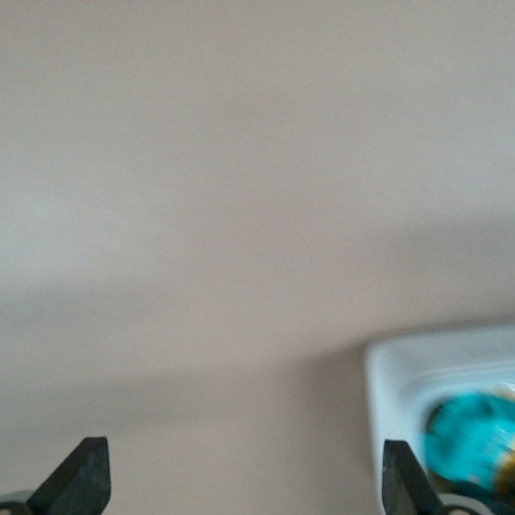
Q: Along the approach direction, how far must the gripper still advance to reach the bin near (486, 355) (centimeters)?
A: About 11.0 centimeters
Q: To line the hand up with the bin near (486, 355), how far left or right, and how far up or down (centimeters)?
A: Right: 13.4 centimeters, then up: 1.6 centimeters
